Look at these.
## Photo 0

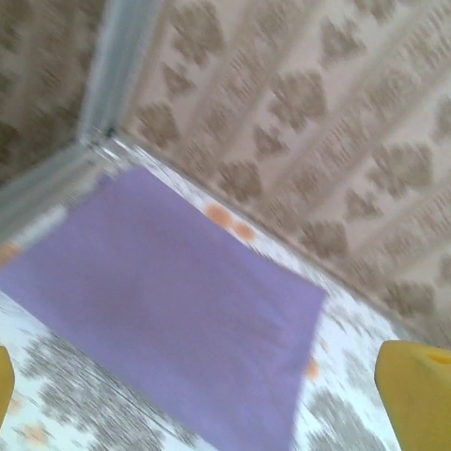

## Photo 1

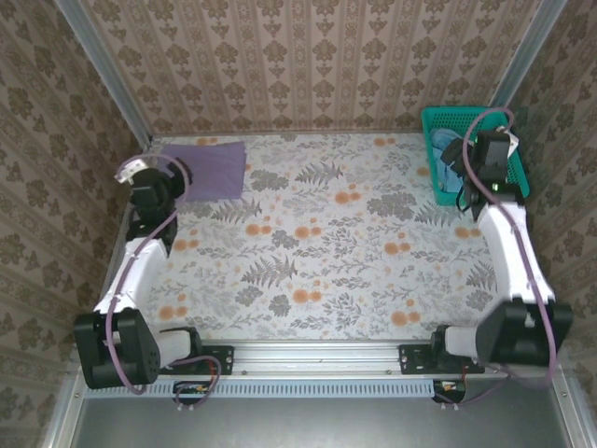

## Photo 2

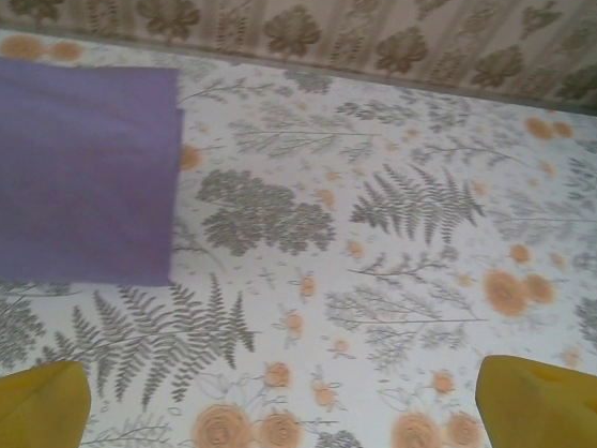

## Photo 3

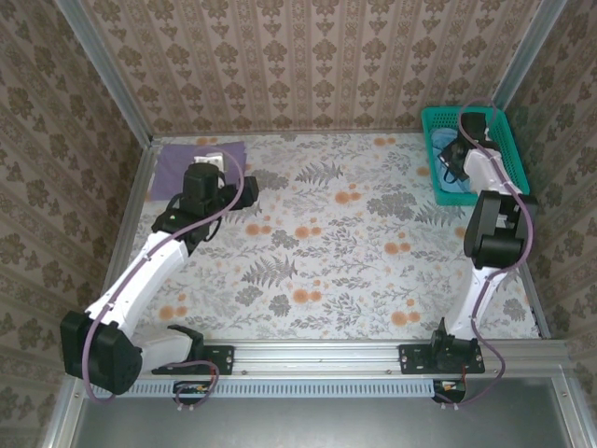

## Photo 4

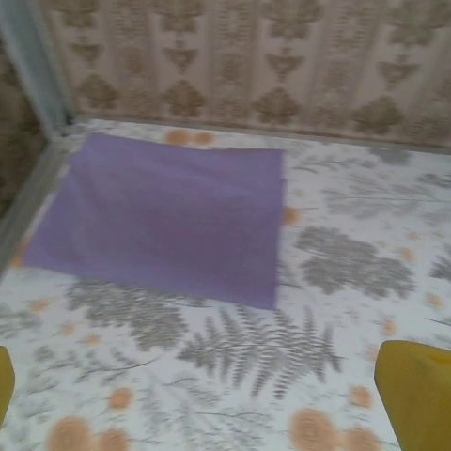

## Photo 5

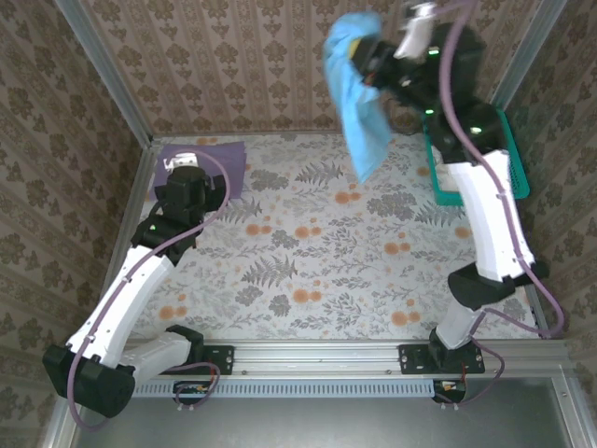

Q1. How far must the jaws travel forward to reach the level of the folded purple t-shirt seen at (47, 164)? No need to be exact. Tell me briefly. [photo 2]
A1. Approximately 25 centimeters.

